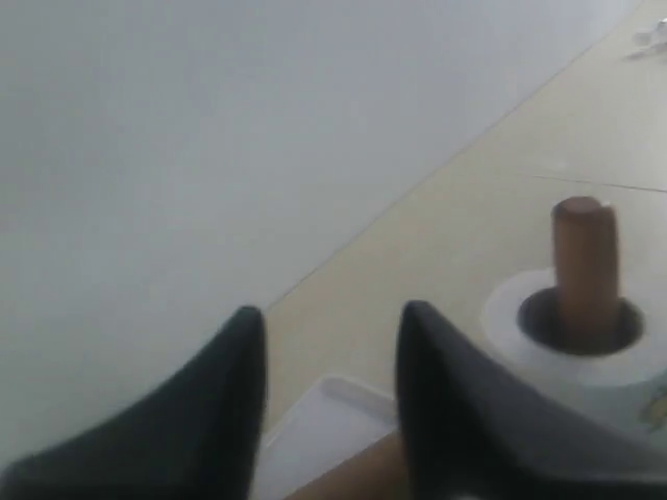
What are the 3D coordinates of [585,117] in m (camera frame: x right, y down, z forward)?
(0.503, -0.218, 1.027)

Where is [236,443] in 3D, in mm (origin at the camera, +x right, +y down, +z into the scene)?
(-16, 37, 88)

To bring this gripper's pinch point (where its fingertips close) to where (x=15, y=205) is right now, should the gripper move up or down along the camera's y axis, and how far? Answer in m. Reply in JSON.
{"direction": "up", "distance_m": 0.052}

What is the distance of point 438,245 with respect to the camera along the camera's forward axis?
0.78 m

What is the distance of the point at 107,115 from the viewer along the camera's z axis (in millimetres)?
542

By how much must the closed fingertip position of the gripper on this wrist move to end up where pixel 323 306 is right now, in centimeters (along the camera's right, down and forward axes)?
(-1.3, 8.2, 60.8)

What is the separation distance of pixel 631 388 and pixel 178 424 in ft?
1.73

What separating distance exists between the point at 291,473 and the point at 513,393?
48.1 centimetres

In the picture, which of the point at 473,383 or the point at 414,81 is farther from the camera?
the point at 414,81

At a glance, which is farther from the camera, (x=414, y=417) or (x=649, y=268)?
(x=649, y=268)

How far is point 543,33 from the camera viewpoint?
3.811 ft

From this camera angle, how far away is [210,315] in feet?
2.23

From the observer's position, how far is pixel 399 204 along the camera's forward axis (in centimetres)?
90.6

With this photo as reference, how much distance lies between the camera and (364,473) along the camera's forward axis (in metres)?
0.44

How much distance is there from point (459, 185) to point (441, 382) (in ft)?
2.85

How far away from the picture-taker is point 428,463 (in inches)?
3.78

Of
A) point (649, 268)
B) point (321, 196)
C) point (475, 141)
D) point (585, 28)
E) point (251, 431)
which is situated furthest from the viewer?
point (585, 28)

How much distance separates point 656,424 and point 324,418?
1.017 ft

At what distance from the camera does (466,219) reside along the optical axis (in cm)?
82.3

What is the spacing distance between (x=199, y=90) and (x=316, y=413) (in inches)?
15.48

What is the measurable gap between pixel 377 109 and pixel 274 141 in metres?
0.21

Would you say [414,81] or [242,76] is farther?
[414,81]

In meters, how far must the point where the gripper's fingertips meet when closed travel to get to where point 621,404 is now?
0.46

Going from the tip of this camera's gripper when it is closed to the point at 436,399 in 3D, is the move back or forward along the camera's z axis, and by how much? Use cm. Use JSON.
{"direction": "back", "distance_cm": 2.7}

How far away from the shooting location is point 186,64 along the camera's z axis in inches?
23.25

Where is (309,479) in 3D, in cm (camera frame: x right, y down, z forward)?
(-2.2, 24.1, 49.3)

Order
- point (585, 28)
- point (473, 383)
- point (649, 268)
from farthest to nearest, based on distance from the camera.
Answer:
point (585, 28) → point (649, 268) → point (473, 383)
